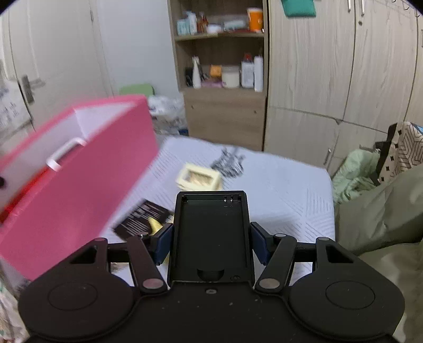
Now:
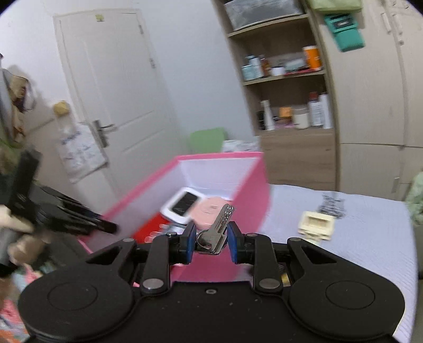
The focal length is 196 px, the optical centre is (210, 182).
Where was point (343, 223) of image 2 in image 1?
[237, 183]
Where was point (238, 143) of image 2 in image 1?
[163, 99]
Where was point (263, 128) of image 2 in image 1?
[190, 85]
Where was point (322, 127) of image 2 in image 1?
[253, 89]
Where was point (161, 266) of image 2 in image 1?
on the gripper
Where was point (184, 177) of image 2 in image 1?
[79, 128]
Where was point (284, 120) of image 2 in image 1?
[213, 79]
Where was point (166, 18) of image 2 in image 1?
out of view
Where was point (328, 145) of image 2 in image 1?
[256, 107]
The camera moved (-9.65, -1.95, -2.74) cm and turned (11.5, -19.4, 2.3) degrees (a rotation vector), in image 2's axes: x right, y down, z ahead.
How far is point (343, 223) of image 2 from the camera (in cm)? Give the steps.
Match in image 1: (237, 183)
Lens distortion: too large to triangulate
Depth by eye ≈ 27.4 cm
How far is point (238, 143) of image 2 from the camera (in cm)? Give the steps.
Match in image 1: (163, 99)
Lens distortion: too large to triangulate
Depth by eye ≈ 144.1 cm
